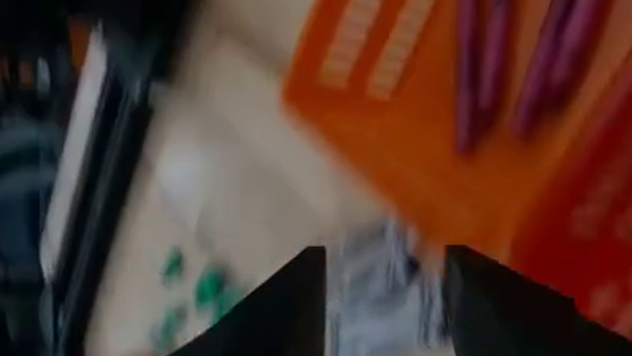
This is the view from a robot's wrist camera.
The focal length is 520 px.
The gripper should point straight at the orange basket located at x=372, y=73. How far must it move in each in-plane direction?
1 millimetre to the left, 24 millimetres up
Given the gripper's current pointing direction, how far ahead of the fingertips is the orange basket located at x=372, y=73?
approximately 118 millimetres
